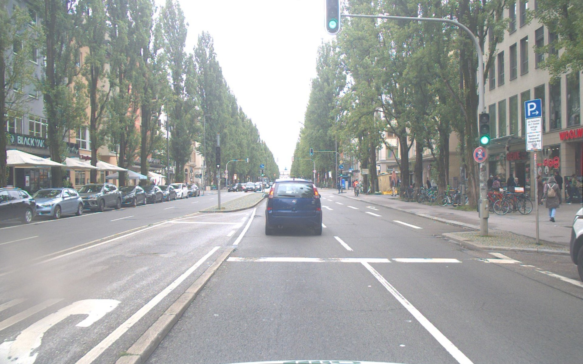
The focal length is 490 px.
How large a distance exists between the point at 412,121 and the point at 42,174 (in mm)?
33238

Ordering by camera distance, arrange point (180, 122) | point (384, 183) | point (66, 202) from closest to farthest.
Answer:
point (66, 202), point (384, 183), point (180, 122)

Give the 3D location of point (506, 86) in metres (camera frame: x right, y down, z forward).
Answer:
(16.06, -6.70, 37.40)

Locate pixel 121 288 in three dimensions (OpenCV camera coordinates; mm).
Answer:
(-2378, 1428, 6682)

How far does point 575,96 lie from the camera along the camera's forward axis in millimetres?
30283

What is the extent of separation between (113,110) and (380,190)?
29311 mm

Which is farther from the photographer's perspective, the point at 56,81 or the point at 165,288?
the point at 56,81

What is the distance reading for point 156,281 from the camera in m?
7.39

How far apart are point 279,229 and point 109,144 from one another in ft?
125

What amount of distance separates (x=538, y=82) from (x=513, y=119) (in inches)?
186

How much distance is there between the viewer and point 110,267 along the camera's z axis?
846cm

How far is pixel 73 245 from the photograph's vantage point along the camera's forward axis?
12649 mm

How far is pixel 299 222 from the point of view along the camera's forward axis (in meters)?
13.6

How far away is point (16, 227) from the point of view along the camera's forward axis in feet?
62.8

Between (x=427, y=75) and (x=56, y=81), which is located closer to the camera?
(x=427, y=75)

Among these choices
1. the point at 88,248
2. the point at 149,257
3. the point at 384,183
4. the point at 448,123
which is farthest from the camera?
the point at 384,183

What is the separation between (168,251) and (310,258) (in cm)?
308

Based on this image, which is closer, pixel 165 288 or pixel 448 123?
pixel 165 288

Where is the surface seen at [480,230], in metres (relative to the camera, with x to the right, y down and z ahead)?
(6.07, 1.61, 16.15)

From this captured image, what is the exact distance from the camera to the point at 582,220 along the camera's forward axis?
7.73m

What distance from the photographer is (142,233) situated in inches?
565

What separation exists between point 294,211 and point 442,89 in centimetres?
1565

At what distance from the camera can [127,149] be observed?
4849 cm
